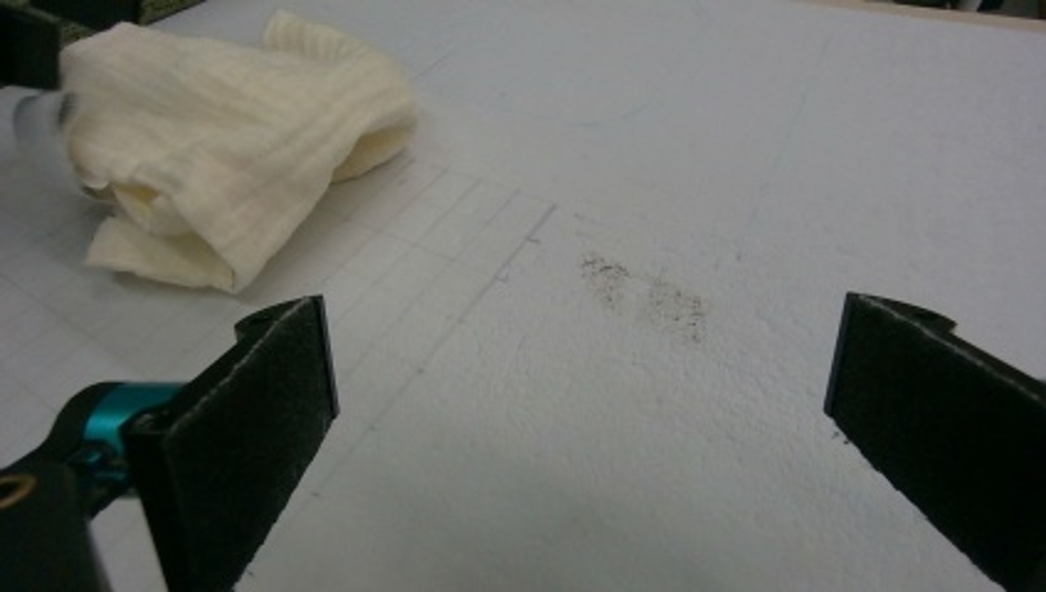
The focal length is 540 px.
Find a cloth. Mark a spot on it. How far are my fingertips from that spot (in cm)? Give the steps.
Where the fingertips would meet: pixel (564, 326), depth ≈ 11.2 cm
Cloth: pixel (235, 134), depth ≈ 18.3 cm
Forward = object depth − fingertip depth = 18.3 − 11.2 = 7.1 cm
Right of the fingertips ≈ -10.7 cm
Down from the fingertips ≈ -6.2 cm
Total distance = √(forward² + right² + down²) = √(7.1² + (-10.7)² + (-6.2)²) = 14.3 cm
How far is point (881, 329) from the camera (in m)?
0.076
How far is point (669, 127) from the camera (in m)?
0.265
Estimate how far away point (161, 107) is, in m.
0.188
